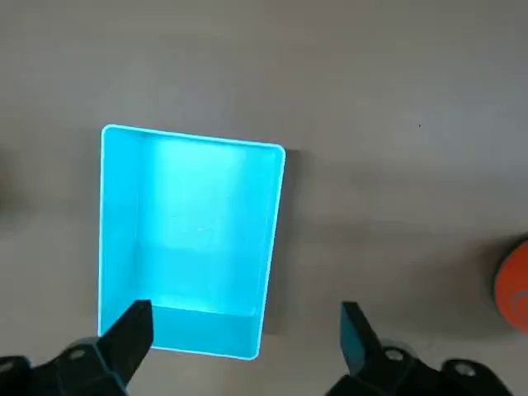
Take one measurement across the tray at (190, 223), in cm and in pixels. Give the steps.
Physical span ~ 33.5 cm
Edges: (169, 350), (195, 135)
Span in pixels = sqrt((195 - 169)**2 + (350 - 135)**2) = 217 px
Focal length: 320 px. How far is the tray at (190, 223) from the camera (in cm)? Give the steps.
Distance from the camera = focal length * physical span / span in pixels = 320 * 33.5 / 217 = 49.4 cm
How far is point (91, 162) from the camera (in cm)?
52.1
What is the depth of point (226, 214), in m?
0.535
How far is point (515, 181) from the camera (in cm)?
51.8
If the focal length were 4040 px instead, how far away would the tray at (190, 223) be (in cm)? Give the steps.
Distance from the camera = focal length * physical span / span in pixels = 4040 * 33.5 / 217 = 623.7 cm
